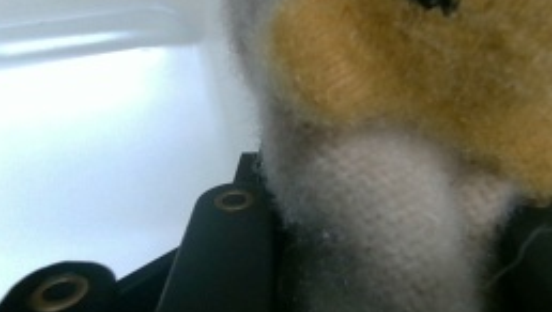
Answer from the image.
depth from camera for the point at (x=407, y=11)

It's roughly 6.1 cm from the lens.

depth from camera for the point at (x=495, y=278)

It's roughly 6.9 cm from the lens.

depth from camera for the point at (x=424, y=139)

It's roughly 6.8 cm from the lens.

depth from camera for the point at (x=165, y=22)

It's roughly 26.7 cm from the lens.

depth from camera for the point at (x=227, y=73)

It's roughly 27.2 cm from the lens.

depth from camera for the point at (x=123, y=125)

It's roughly 25.5 cm from the lens.

